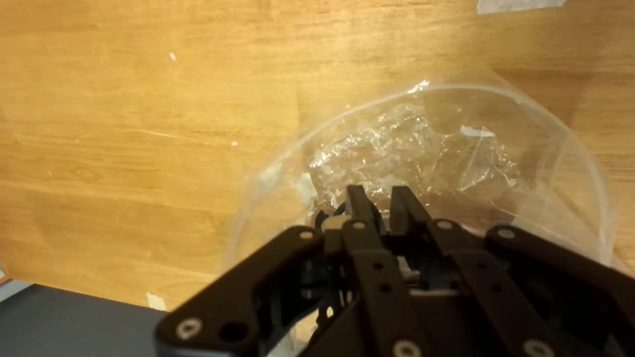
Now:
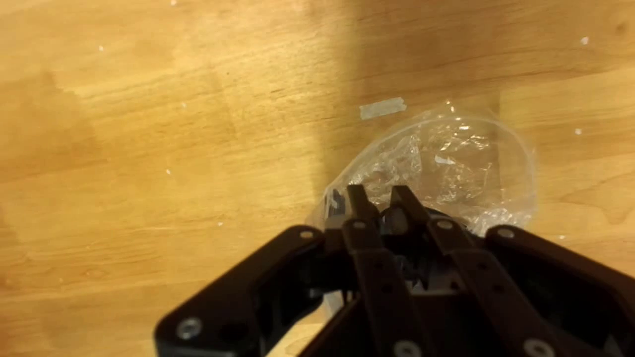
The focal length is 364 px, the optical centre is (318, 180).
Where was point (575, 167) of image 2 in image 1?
out of view
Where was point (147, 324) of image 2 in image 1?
[140, 245]
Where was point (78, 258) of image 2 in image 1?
[67, 151]
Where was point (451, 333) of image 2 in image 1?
on the gripper
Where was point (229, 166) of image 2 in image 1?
[256, 62]
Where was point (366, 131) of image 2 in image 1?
[480, 35]
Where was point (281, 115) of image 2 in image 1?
out of view
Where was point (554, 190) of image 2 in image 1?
out of view
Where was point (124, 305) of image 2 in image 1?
[117, 218]
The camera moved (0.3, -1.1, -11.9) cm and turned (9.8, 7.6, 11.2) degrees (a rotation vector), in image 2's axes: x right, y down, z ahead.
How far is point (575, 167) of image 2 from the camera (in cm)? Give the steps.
Same point in image 1: out of view, so can't triangulate
Depth by eye ≈ 33.4 cm
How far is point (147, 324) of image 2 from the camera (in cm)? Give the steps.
Same point in image 1: (140, 245)
Lens distortion: small
Without the rotation = (140, 245) rotated by (-9.8, -7.6, -11.2) degrees = (88, 364)
Disparity in x = 88 − 147 = -59 px
Pixels from centre = 88 − 318 = -230 px
Depth = (focal length × move right − pixels from centre × move ahead) ÷ disparity = (364 × 0.3 − (-230) × (-11.9)) ÷ (-59) = (109.2 − 2737) ÷ (-59) = -2627.8 ÷ (-59) = 44.5 cm
